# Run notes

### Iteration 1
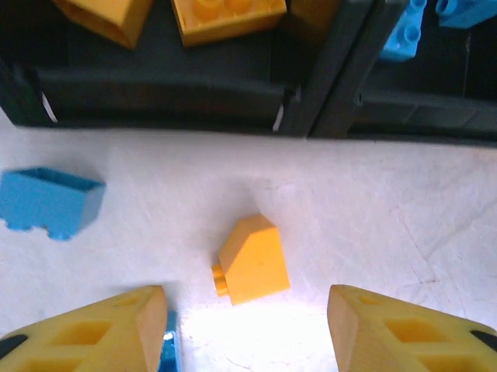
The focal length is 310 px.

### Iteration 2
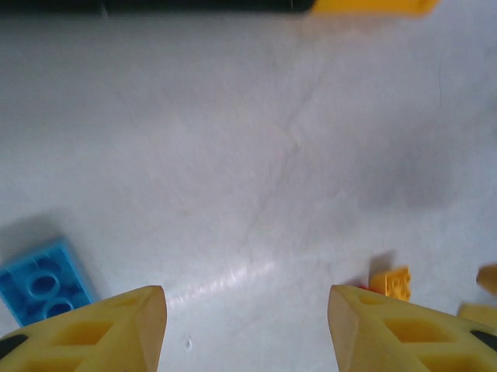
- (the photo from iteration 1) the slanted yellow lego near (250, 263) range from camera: 5 inches.

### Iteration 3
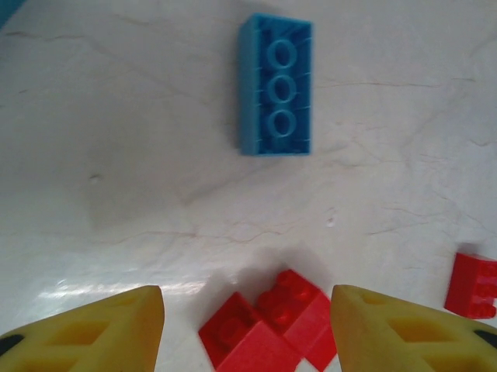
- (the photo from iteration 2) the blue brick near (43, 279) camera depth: 6 inches.
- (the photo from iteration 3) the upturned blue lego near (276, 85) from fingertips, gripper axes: Right by 1 inch, up by 2 inches, forward by 3 inches.
